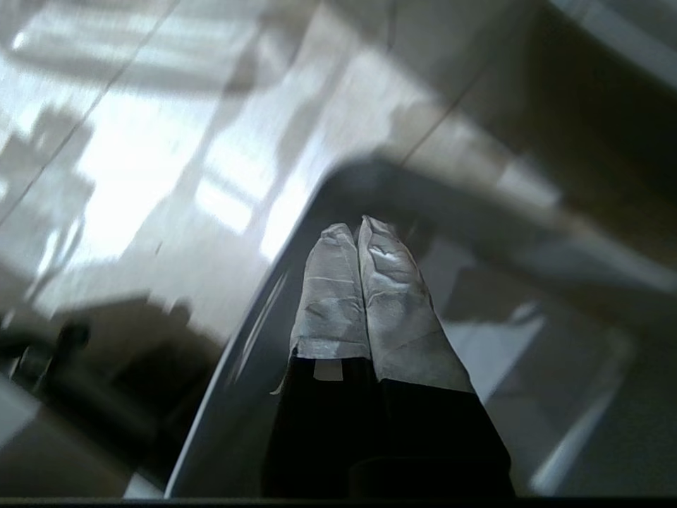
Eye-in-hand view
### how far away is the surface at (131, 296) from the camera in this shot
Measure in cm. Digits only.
57.5

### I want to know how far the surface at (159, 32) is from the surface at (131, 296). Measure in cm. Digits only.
33.9

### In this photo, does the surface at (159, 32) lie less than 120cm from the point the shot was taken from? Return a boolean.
true

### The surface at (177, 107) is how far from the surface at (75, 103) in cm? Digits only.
14.0

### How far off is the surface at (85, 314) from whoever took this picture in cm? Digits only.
57.9

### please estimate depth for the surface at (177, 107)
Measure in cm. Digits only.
56.7

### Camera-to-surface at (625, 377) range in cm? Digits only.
51.6

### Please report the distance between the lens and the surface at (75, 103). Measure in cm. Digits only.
57.6

